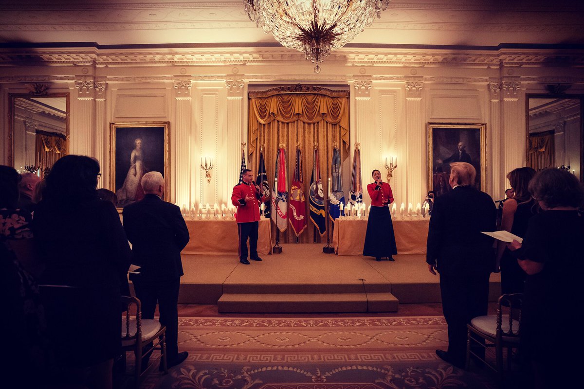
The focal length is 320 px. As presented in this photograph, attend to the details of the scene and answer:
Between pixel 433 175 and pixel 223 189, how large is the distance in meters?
5.37

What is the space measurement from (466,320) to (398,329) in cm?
101

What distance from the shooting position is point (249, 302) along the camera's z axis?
404 centimetres

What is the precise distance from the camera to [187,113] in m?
8.11

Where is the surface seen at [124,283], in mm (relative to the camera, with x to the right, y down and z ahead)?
(-1313, 698, 2477)

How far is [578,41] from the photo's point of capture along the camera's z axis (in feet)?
24.9

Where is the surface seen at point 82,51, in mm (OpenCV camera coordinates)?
(-5111, -3497, 7691)

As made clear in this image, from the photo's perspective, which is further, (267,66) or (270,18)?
(267,66)

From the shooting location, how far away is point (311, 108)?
8.24 meters

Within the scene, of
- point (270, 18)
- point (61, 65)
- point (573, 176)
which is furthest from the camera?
point (61, 65)

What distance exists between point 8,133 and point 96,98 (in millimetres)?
2432

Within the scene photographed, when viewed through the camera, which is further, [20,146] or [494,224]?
[20,146]

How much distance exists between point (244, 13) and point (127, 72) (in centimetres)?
370

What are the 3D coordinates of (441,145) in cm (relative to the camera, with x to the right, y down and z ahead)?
(382, -125, 807)

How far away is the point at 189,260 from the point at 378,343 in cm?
404

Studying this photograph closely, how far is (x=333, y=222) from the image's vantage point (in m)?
8.09

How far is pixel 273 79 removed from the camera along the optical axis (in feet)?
26.3

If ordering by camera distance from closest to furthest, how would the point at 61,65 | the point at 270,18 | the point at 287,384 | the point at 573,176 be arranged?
the point at 573,176, the point at 287,384, the point at 270,18, the point at 61,65

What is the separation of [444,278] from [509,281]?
782 mm

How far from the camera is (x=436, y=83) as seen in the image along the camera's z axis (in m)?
8.19

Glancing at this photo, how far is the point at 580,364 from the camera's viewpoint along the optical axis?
1.73 metres

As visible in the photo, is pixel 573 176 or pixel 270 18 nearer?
pixel 573 176

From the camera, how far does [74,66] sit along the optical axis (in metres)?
8.02
